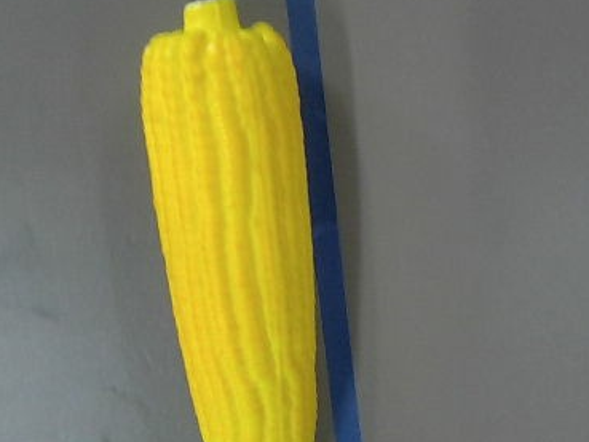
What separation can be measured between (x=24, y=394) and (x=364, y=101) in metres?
0.17

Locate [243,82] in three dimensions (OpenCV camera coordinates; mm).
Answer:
(-15, -41, 221)

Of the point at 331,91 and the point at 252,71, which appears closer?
the point at 252,71

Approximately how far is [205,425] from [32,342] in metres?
0.08

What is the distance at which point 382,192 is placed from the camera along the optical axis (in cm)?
26.8

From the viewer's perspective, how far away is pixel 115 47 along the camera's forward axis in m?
0.26

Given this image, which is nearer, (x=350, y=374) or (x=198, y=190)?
(x=198, y=190)

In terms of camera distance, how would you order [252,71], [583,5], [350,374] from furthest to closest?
[350,374], [583,5], [252,71]

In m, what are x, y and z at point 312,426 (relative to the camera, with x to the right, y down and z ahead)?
(0.006, 0.071, 0.254)

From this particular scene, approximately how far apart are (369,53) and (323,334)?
10.4 cm

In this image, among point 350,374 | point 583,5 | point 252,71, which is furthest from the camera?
point 350,374

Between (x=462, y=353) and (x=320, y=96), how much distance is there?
0.11 meters

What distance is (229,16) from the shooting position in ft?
0.76

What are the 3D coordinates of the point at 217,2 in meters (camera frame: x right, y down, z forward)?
(-0.024, -0.068, 0.230)

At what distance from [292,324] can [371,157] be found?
2.69 inches

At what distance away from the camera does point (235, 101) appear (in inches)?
8.68

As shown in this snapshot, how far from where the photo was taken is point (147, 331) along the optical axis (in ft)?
0.92

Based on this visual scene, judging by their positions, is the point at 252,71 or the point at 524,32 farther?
the point at 524,32

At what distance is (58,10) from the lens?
0.854 feet

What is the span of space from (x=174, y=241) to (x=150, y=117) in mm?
39

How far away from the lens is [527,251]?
271 millimetres

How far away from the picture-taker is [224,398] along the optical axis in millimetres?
242

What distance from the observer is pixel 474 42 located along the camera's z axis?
25.9 cm
